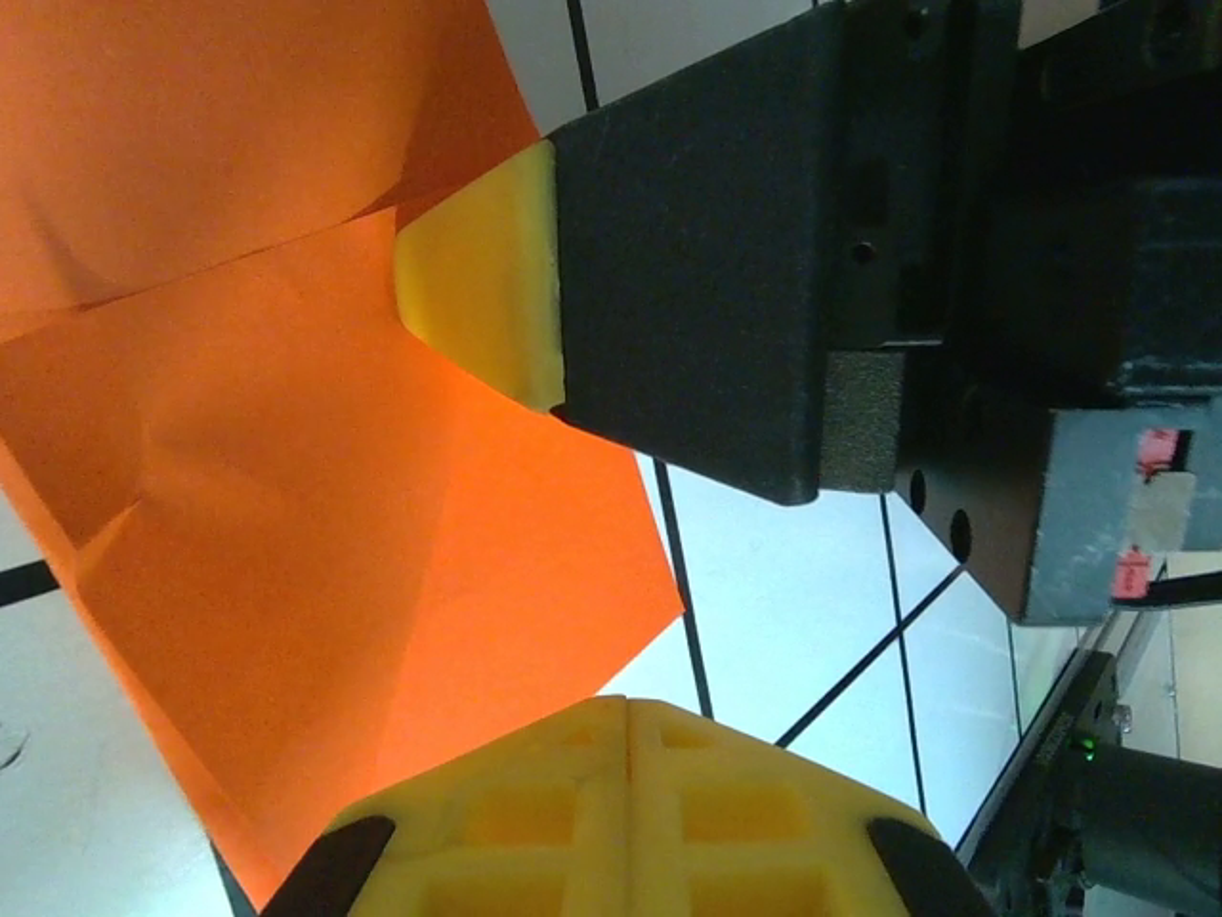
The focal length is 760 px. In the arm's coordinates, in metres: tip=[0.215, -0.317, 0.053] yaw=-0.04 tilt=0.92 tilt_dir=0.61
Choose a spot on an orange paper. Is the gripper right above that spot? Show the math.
Orange paper: at (340, 564)
Where the gripper would land: (424, 678)
Error right in the picture ≈ -0.015 m
Error up in the picture ≈ 0.019 m
Picture right, in the arm's axes = (cos(yaw), sin(yaw)) = (cos(-0.04), sin(-0.04)) = (0.999, -0.040)
Picture up, in the arm's axes = (-sin(yaw), cos(yaw)) = (0.040, 0.999)
Move = error right × picture right + error up × picture up = -0.015 × (0.999, -0.040) + 0.019 × (0.040, 0.999) = (-0.014, 0.020) m
Target = tip + move = (0.215, -0.317) + (-0.014, 0.020) = (0.201, -0.297) m
Length of the move = √((-0.014)² + 0.020²) = 0.024 m
Lined up (within 0.02 m)? 0.024 ≥ 0.02, so no
